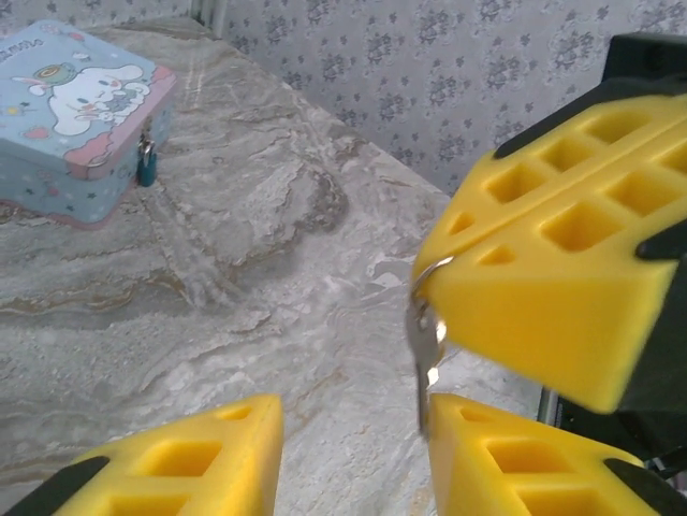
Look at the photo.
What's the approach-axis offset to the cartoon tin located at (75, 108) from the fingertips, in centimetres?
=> 28.5
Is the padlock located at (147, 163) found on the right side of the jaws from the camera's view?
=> No
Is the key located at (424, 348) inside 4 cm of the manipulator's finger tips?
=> Yes
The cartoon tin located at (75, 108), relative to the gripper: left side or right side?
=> left
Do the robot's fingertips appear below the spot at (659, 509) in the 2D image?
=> No
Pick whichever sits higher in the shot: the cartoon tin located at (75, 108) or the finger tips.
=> The cartoon tin located at (75, 108)
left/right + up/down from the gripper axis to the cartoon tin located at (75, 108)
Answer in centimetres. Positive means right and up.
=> (-22.6, 3.6)
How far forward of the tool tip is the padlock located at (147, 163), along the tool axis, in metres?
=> 0.327
